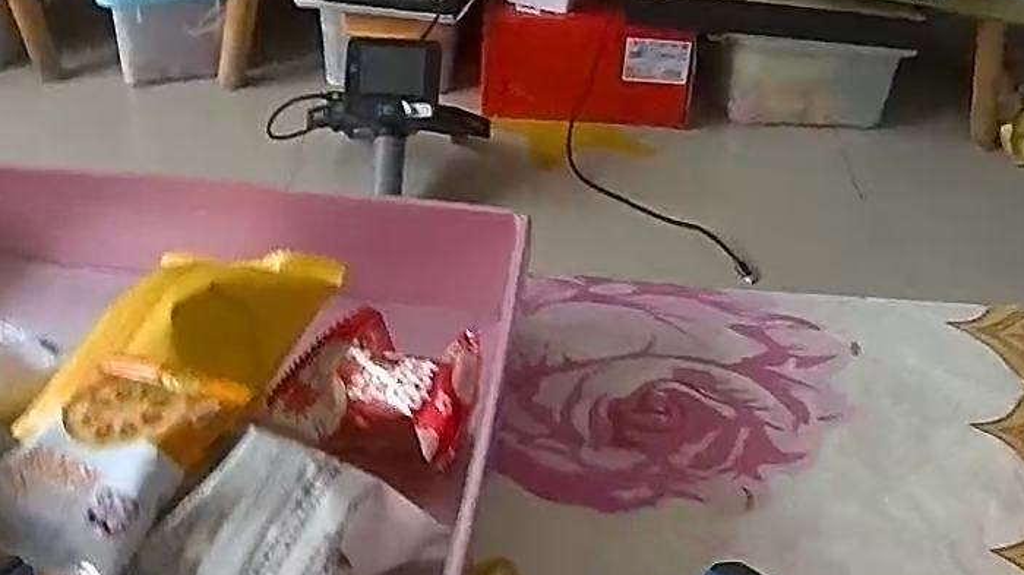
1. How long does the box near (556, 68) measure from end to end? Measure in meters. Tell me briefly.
around 0.230 meters
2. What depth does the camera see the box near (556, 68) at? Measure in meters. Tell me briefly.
Approximately 1.113 meters.
